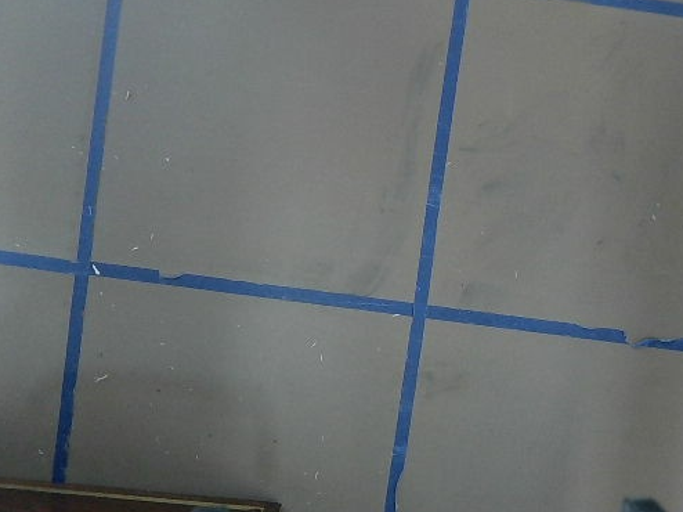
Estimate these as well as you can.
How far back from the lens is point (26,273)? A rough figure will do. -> 47 centimeters
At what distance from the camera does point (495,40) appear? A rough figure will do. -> 46 centimeters
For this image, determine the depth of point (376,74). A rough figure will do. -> 46 centimeters
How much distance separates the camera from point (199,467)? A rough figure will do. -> 47 centimeters
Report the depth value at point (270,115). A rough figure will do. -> 46 centimeters
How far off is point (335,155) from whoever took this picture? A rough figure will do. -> 46 centimeters
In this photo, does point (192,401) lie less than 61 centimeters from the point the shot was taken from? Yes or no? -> Yes
